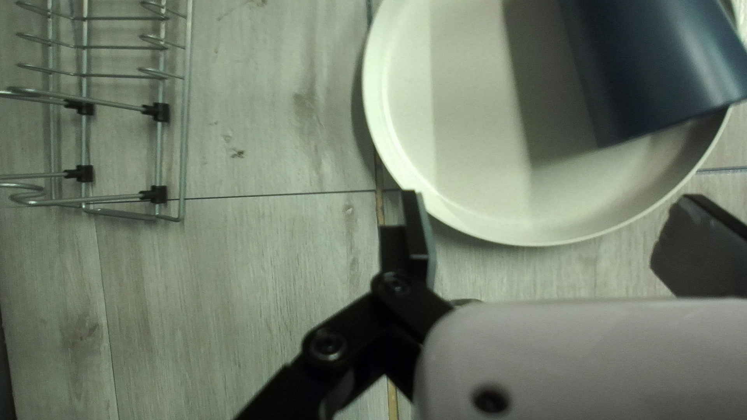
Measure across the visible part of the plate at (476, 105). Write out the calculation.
Real size ≈ 25.1 cm
Edge pixels: (371, 28), (651, 209)
Apparent size = sqrt((651 - 371)^2 + (209 - 28)^2) = 333 px
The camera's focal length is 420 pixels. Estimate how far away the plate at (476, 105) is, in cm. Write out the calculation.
Distance = focal length * real size / apparent size = 420 * 25.1 / 333 = 31.7 cm
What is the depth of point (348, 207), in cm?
37.0
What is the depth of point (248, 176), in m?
0.39
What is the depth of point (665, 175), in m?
0.30
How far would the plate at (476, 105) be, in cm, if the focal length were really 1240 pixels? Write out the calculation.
Distance = focal length * real size / apparent size = 1240 * 25.1 / 333 = 93.5 cm
